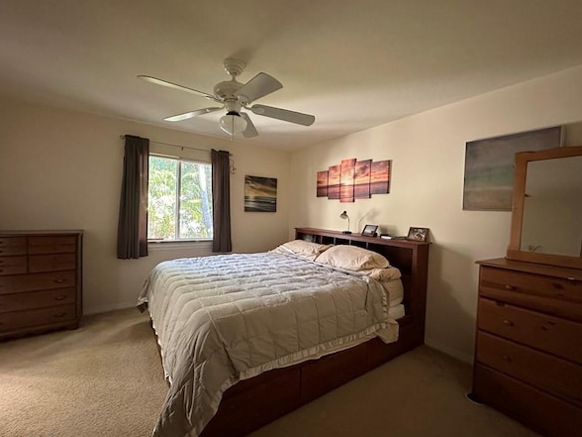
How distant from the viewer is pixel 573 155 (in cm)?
184

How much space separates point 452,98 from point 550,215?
1374 millimetres

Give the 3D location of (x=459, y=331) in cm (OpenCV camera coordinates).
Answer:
(168, 112, 259)

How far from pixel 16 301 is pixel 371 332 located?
356 centimetres

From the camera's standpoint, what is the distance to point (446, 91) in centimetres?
244

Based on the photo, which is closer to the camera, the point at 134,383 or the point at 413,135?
the point at 134,383

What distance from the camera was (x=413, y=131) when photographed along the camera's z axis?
9.99 feet

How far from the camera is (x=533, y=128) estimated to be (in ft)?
7.12

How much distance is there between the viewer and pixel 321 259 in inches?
126

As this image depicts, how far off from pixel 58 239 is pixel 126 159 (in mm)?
1253

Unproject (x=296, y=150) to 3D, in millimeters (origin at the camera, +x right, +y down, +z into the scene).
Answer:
(106, -1289, 4987)

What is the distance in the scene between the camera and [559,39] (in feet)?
5.50

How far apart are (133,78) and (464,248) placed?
3.51m

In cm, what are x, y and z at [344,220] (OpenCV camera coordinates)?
(81, 3, 393)

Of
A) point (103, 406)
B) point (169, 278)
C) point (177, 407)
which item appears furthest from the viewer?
point (169, 278)

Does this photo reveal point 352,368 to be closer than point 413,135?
Yes

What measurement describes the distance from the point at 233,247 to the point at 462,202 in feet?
11.2

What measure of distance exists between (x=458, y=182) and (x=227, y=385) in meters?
2.69

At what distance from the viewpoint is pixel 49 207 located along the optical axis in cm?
324

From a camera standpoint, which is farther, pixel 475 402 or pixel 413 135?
pixel 413 135

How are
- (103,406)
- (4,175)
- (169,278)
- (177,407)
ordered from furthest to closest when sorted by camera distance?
(4,175) → (169,278) → (103,406) → (177,407)

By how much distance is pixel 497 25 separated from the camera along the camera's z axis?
5.14ft

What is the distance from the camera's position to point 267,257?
3.58 meters
